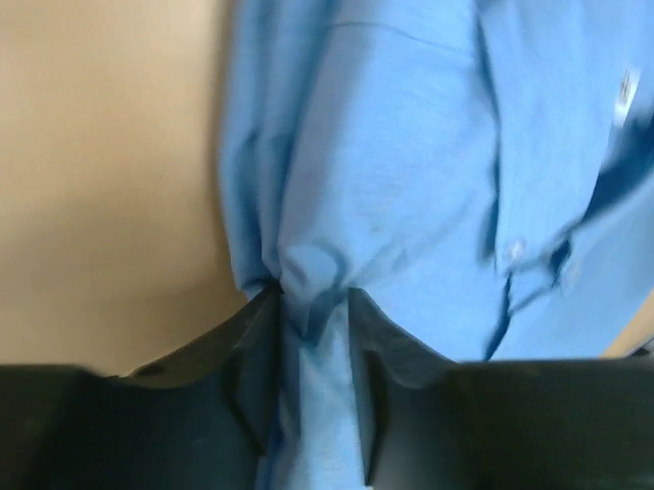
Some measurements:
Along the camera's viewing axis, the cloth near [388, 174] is 15 centimeters out.
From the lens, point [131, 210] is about 12 centimeters away.
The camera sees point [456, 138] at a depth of 16 centimeters.
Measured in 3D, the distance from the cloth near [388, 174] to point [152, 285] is 9 centimeters.
